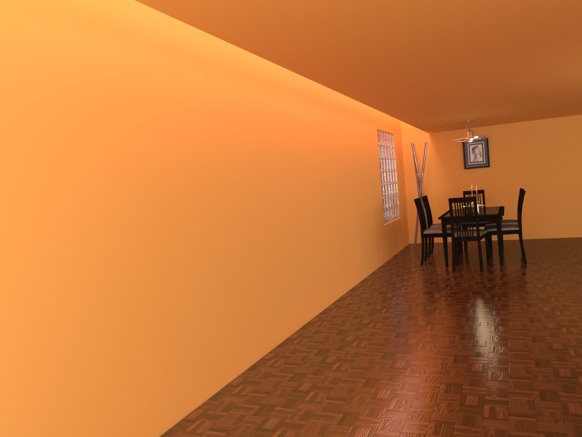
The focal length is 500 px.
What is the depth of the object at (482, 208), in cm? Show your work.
Endpoints: (456, 208), (486, 208)
True size ≈ 36.4 cm
Size in the image = 486 − 456 = 30 px
Depth = focal length × true size / size in the image = 500 × 36.4 / 30 = 606.7 cm
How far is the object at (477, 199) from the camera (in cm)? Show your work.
Endpoints: (476, 185), (479, 213)
True size ≈ 32.0 cm
Size in the image = √((479 − 476)² + (213 − 185)²) = 28 px
Depth = focal length × true size / size in the image = 500 × 32.0 / 28 = 571.4 cm
